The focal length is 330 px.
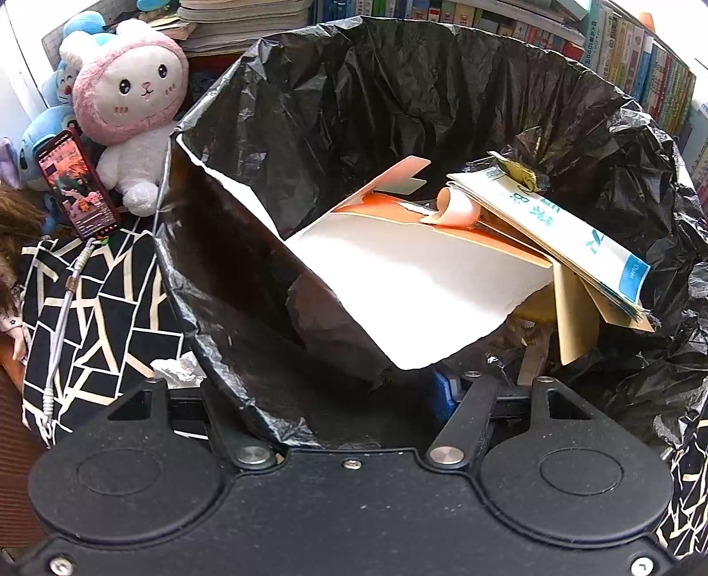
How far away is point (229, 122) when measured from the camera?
0.480 ft

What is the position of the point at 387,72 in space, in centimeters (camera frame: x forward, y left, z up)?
(22.3, -2.7, 16.3)

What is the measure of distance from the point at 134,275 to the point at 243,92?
29.6cm

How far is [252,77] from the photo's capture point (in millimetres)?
154

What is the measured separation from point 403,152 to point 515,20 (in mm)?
269

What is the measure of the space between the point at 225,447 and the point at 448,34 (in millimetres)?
279

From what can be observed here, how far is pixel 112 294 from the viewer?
32.8 centimetres

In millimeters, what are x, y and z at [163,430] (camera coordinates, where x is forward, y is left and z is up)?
(62, 44, -34)

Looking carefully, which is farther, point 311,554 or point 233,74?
point 233,74

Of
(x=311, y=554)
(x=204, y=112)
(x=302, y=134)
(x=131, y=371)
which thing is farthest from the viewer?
(x=131, y=371)

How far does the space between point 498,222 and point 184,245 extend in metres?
0.136

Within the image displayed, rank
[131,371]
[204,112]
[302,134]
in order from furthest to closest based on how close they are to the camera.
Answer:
[131,371]
[302,134]
[204,112]

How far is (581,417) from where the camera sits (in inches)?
2.68

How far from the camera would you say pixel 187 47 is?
35.5 cm

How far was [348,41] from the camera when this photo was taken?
0.639ft

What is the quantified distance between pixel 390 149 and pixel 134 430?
271 millimetres

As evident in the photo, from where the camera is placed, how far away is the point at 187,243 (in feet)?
0.314

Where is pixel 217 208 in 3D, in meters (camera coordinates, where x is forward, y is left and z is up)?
(0.110, 0.048, 0.026)

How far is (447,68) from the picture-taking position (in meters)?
0.214

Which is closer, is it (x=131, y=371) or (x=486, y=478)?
(x=486, y=478)

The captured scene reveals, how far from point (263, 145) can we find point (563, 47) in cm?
39.8

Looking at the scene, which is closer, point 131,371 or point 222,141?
point 222,141

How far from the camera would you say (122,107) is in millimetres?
283
